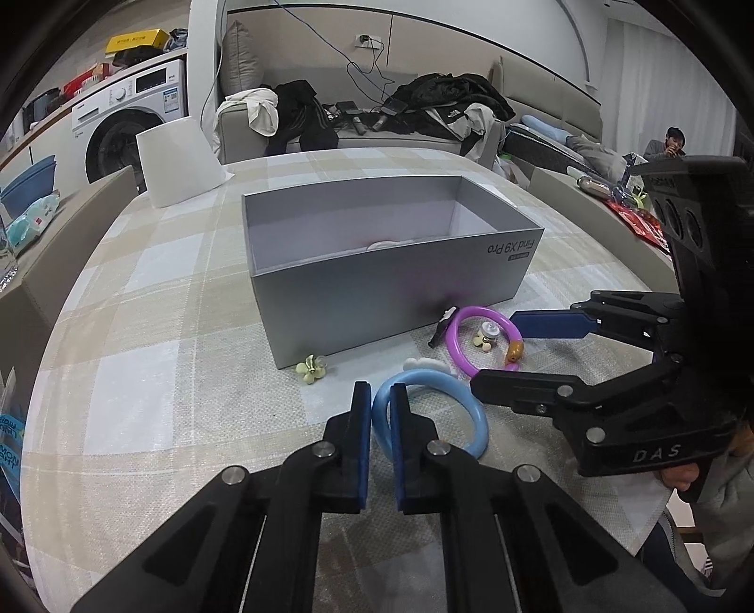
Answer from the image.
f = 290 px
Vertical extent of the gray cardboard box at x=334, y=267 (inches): 2.5
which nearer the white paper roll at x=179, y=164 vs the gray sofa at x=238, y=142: white paper roll
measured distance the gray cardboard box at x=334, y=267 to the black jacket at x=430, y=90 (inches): 60.4
